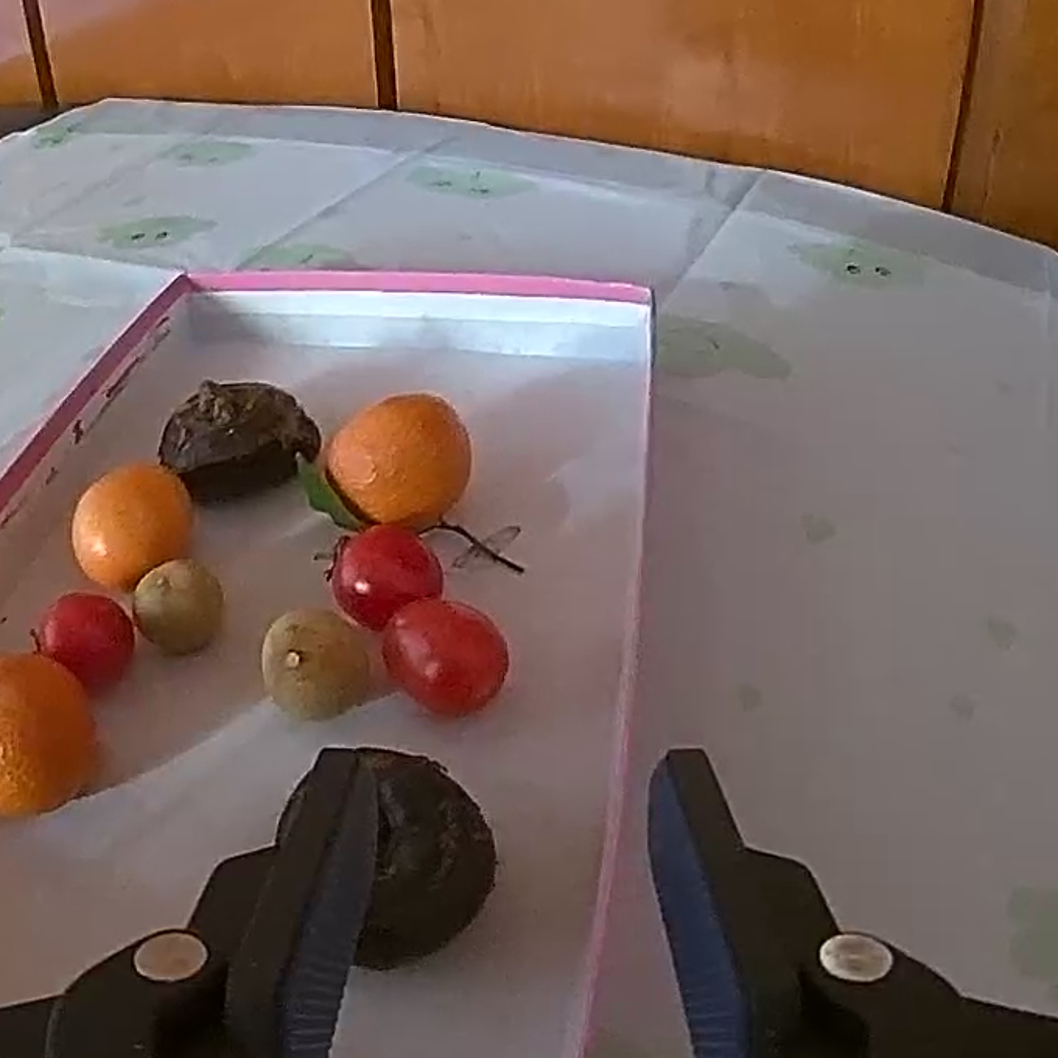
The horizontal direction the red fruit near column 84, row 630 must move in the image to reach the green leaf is right.
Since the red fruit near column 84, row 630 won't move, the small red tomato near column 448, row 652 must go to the left in the image to meet it.
